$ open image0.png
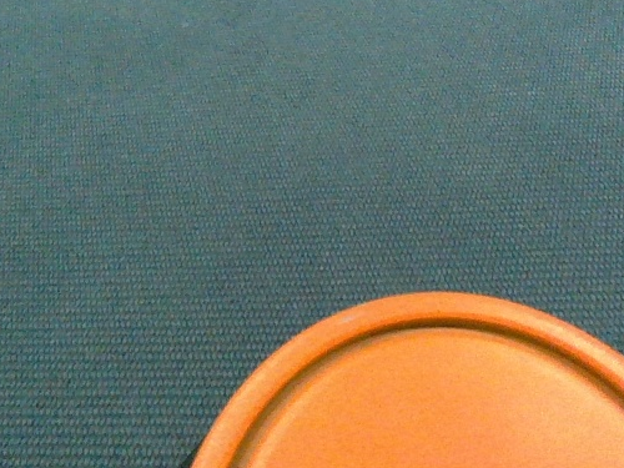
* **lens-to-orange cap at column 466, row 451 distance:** 6.2 centimetres
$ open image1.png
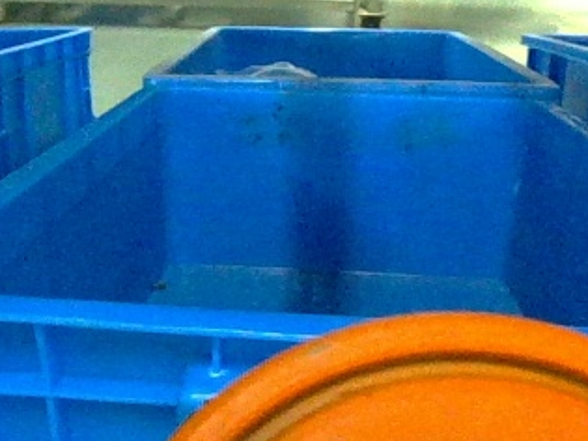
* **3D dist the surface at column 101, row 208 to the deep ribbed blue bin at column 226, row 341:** 26.9 centimetres
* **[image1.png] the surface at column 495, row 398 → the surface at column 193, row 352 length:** 14.4 centimetres
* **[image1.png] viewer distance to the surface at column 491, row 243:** 63.6 centimetres
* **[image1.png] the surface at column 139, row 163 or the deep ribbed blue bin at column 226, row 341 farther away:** the surface at column 139, row 163
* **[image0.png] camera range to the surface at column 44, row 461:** 12.6 centimetres
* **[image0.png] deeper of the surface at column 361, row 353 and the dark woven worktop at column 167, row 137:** the dark woven worktop at column 167, row 137
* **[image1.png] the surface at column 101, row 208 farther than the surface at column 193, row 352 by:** 24.0 centimetres
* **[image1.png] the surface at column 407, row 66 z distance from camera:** 105.5 centimetres
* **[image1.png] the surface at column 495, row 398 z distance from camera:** 8.9 centimetres
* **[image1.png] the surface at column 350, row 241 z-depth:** 64.5 centimetres
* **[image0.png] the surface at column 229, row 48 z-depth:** 22.3 centimetres
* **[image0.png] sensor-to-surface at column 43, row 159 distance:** 19.1 centimetres
